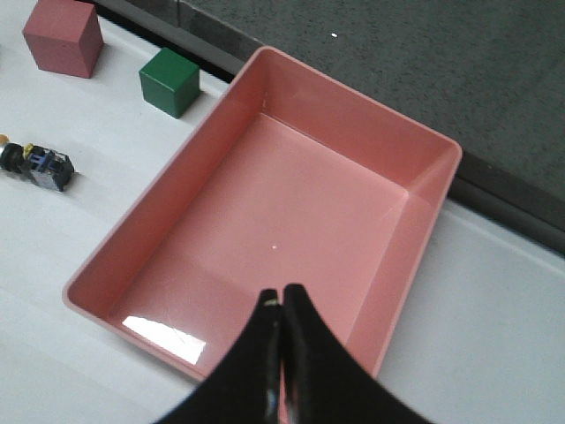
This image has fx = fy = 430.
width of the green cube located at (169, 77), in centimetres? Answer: 6.7 centimetres
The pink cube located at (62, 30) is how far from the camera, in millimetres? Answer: 472 millimetres
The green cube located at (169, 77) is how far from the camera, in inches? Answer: 18.8 inches
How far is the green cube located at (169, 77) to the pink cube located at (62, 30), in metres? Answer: 0.124 metres
